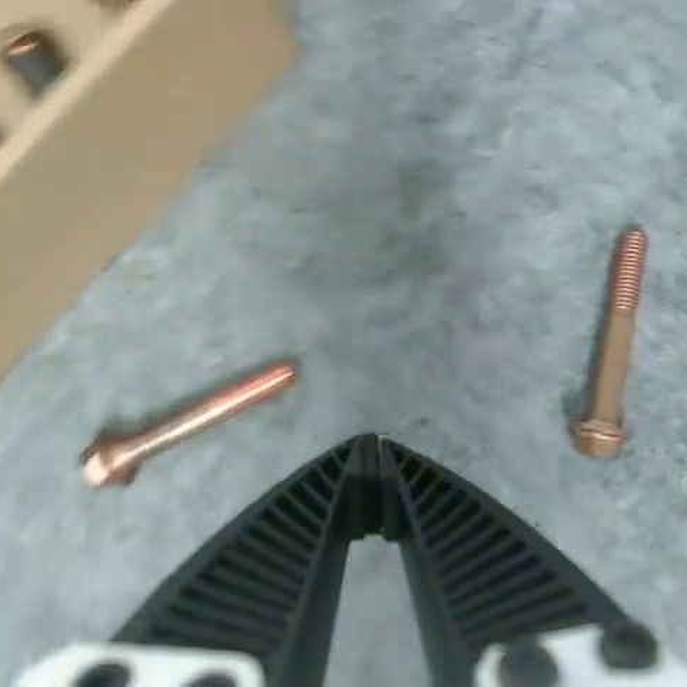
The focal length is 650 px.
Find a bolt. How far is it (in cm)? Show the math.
Position in the image: (610, 351)
Opposite edges: (595, 457), (621, 232)
Apparent size = sqrt((621 - 595)^2 + (457 - 232)^2) = 226 px
Physical size ≈ 6.1 cm
Depth = focal length * physical size / apparent size = 650 * 6.1 / 226 = 17.5 cm
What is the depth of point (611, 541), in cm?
18.8
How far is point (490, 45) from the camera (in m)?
0.173
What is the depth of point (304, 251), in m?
0.177
